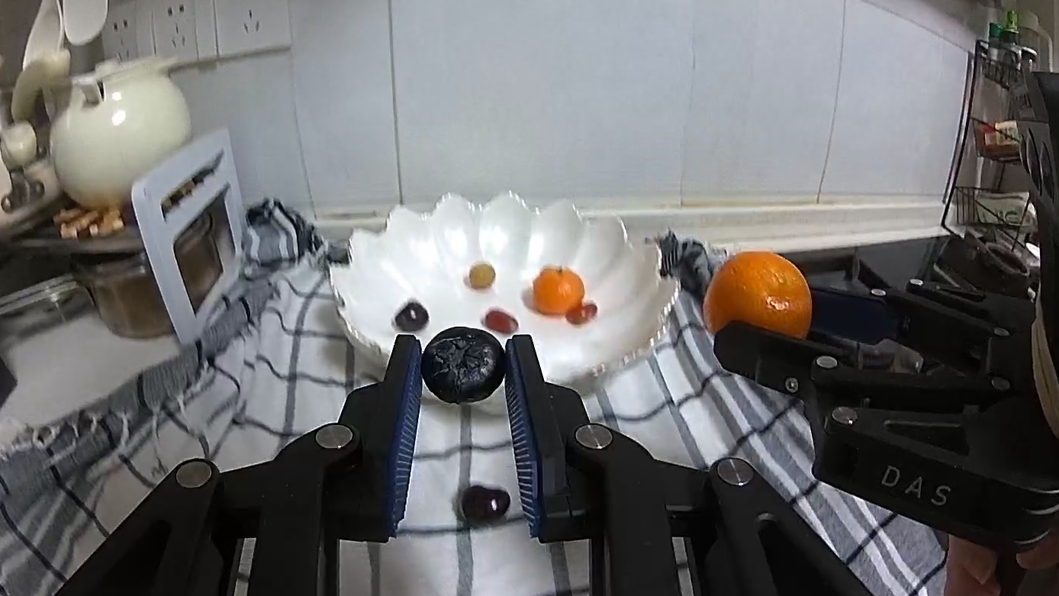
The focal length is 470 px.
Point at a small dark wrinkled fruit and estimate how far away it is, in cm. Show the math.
Location: (461, 362)
Edges: (462, 327), (462, 402)
Span in the image = 402 - 327 = 75 px
True span ≈ 2.0 cm
Depth = focal length * true span / span in the image = 470 * 2.0 / 75 = 12.5 cm
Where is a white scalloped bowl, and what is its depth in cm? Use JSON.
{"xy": [423, 256], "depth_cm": 46.7}
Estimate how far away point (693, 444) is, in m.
0.271
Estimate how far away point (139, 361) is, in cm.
36.0
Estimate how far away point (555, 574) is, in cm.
20.6
